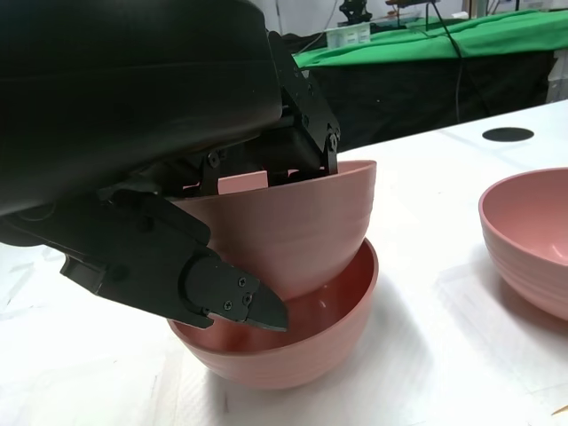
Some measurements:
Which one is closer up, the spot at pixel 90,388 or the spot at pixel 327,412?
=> spot at pixel 327,412
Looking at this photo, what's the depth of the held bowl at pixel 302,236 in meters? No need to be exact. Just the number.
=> 0.13
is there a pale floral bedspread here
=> no
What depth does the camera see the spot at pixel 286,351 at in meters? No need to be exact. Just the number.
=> 0.14
